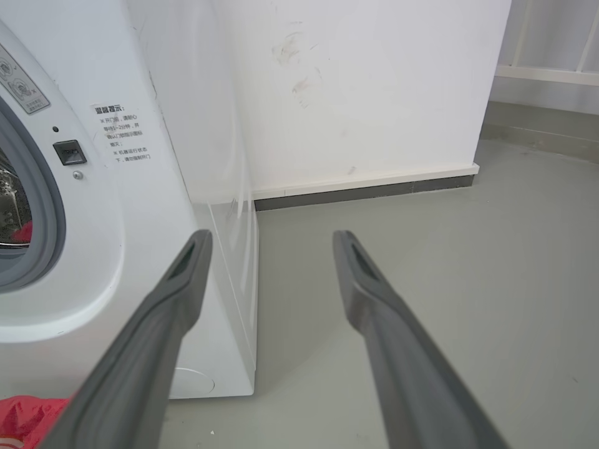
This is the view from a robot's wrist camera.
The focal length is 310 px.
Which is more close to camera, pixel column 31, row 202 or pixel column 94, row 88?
Pixel column 94, row 88 is nearer the lens.
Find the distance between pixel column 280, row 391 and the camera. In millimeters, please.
545 mm or so.
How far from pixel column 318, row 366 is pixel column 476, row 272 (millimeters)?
My estimate is 417 mm.
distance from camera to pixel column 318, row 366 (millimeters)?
Roughly 577 mm from the viewpoint.
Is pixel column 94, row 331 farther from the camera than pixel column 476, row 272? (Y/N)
N
